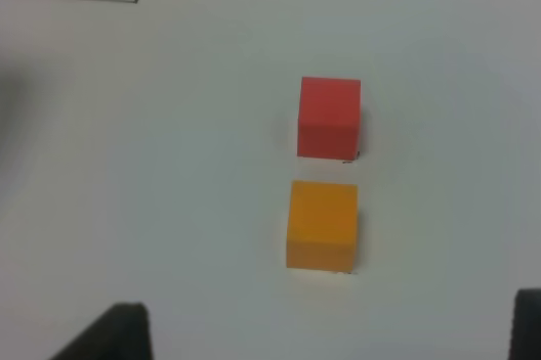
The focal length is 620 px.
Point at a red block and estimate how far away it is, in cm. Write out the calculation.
Pixel: (329, 106)
Opposite edges: (326, 157), (332, 79)
Apparent size = sqrt((332 - 326)^2 + (157 - 79)^2) = 78 px
Physical size: about 5.4 cm
Distance from the camera = focal length * physical size / apparent size = 620 * 5.4 / 78 = 42.9 cm
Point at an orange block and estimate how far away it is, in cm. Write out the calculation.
Pixel: (322, 226)
Opposite edges: (319, 269), (326, 183)
Apparent size = sqrt((326 - 319)^2 + (269 - 183)^2) = 86 px
Physical size: about 5.4 cm
Distance from the camera = focal length * physical size / apparent size = 620 * 5.4 / 86 = 38.9 cm
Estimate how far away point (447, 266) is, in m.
0.398
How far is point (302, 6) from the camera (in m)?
0.529
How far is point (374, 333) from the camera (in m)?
0.372
